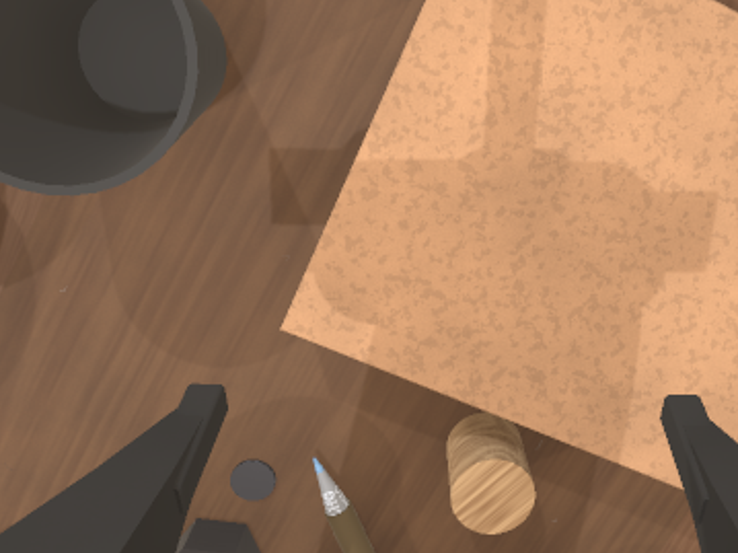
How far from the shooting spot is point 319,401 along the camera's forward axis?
317 millimetres

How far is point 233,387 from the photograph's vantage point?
317 mm

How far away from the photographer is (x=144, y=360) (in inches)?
12.43

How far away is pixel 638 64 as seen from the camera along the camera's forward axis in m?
0.222

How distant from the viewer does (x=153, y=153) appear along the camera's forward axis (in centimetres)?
20.8

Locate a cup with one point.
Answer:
(52,46)

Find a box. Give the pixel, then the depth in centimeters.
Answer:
[640,210], 23.7 centimeters

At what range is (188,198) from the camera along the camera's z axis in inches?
11.49

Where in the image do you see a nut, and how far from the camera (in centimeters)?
[220, 551], 31.9 centimeters

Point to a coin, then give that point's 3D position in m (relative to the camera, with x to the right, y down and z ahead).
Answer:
(253, 480), at (-0.050, 0.091, 0.329)

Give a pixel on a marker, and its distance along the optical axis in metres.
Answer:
[350, 535], 0.323 metres

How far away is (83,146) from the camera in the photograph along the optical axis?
244 millimetres

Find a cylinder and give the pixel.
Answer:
(488,473)

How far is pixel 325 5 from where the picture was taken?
0.264 m
